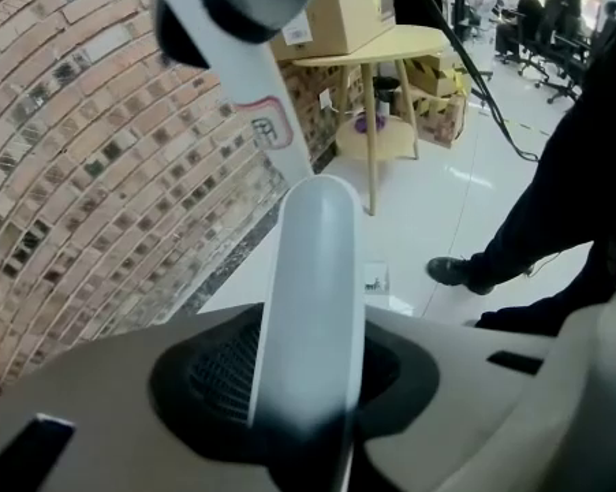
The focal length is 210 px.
Query: Which one is deeper in the image, the surface at (247, 164) or the surface at (305, 122)? Answer in a sentence.
Result: Between the surface at (305, 122) and the surface at (247, 164), the more distant from the lens is the surface at (305, 122).
Query: is the camera less than 300 mm away from the surface at (187, 167)
Result: no
Query: Tell me the distance from the viewpoint to the surface at (292, 36). Use mm. Answer in a sentence.
Result: From where the picture was taken, the surface at (292, 36) is about 411 mm away.
